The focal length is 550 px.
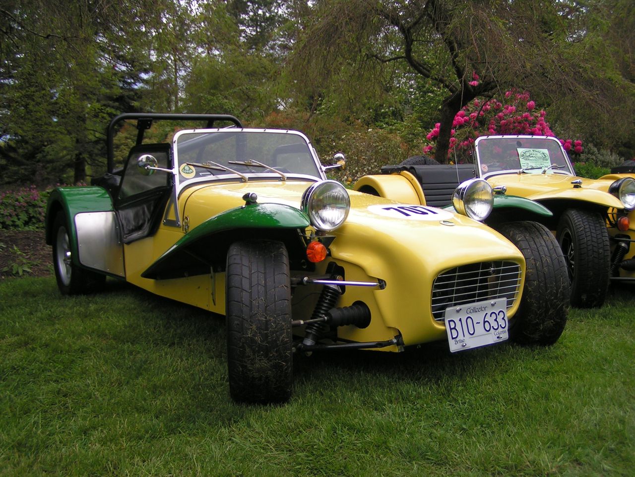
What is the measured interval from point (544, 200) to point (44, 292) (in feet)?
15.1

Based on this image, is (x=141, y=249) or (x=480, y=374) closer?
(x=480, y=374)

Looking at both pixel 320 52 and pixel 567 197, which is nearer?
pixel 567 197

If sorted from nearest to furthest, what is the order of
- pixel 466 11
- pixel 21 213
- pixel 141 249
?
pixel 141 249 → pixel 466 11 → pixel 21 213

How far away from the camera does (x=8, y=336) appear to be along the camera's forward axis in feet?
12.1

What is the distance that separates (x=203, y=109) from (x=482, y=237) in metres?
12.1

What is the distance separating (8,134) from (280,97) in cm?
527

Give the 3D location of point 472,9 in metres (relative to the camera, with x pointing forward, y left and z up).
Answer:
(6.09, -1.72, 2.54)

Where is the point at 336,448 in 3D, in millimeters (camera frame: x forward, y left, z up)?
(2236, -76, -852)

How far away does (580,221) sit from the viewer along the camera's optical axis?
4324 mm

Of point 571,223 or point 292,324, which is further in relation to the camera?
point 571,223

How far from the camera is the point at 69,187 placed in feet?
17.4

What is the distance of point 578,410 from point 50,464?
2250mm

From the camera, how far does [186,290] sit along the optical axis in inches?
145

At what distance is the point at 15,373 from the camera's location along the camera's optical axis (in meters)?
3.06

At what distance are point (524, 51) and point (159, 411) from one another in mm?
5619

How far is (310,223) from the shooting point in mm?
2789

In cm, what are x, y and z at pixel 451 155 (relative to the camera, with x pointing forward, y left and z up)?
(915, -223, 138)

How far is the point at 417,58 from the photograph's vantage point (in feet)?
26.7

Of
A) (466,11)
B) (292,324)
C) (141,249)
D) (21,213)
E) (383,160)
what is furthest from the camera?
(383,160)

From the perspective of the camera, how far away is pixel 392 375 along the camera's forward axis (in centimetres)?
294

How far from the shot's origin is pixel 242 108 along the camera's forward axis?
14.4 metres

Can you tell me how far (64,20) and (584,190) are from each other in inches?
180
